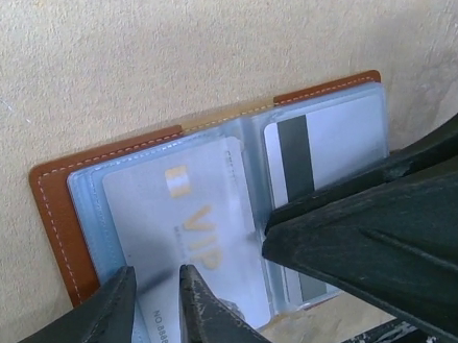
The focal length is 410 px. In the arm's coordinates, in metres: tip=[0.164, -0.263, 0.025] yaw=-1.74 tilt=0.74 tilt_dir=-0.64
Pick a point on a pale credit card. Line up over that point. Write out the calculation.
Pale credit card: at (181, 210)
Spot straight below the gripper: (151, 269)
Error right in the image ≈ 0.011 m
Error up in the image ≈ 0.022 m
Image right, in the arm's axes = (cos(yaw), sin(yaw)) = (cos(-1.74), sin(-1.74)) = (-0.168, -0.986)
Image up, in the arm's axes = (-sin(yaw), cos(yaw)) = (0.986, -0.168)
Move = error right × image right + error up × image up = 0.011 × (-0.168, -0.986) + 0.022 × (0.986, -0.168) = (0.020, -0.015) m
New position = tip + move = (0.164, -0.263) + (0.020, -0.015) = (0.184, -0.278) m
Length of the move = √(0.020² + (-0.015)²) = 0.025 m
Lined up already (within 0.02 m)? 0.025 ≥ 0.02, so no
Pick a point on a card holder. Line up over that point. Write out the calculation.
Card holder: at (243, 123)
Spot straight below the gripper: (151, 269)
Error right in the image ≈ 0.036 m
Error up in the image ≈ 0.054 m
Image right, in the arm's axes = (cos(yaw), sin(yaw)) = (cos(-1.74), sin(-1.74)) = (-0.168, -0.986)
Image up, in the arm's axes = (-sin(yaw), cos(yaw)) = (0.986, -0.168)
Move = error right × image right + error up × image up = 0.036 × (-0.168, -0.986) + 0.054 × (0.986, -0.168) = (0.047, -0.045) m
New position = tip + move = (0.164, -0.263) + (0.047, -0.045) = (0.211, -0.308) m
Length of the move = √(0.047² + (-0.045)²) = 0.065 m
Lined up already (within 0.02 m)? 0.065 ≥ 0.02, so no
